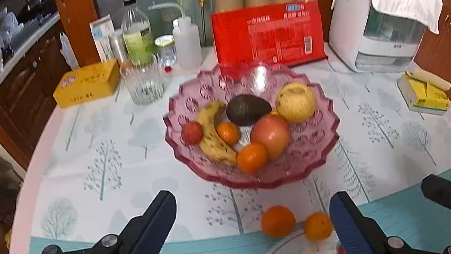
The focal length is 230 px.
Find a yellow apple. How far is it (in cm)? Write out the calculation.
Location: (295, 101)
Opposite edges: (280, 89), (312, 115)
Apparent size = sqrt((312 - 280)^2 + (115 - 89)^2) = 41 px
Real size: about 6.7 cm
Depth = focal length * real size / apparent size = 230 * 6.7 / 41 = 37.6 cm
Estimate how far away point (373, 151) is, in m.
0.39
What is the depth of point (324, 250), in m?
0.28
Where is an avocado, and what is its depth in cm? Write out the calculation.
Location: (247, 109)
Opposite edges: (229, 120), (261, 98)
Apparent size = sqrt((261 - 229)^2 + (120 - 98)^2) = 39 px
Real size: about 6.8 cm
Depth = focal length * real size / apparent size = 230 * 6.8 / 39 = 40.1 cm
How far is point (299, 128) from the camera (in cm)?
39.4
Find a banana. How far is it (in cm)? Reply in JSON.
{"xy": [214, 138], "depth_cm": 34.1}
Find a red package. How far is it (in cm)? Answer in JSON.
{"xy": [268, 39], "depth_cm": 46.2}
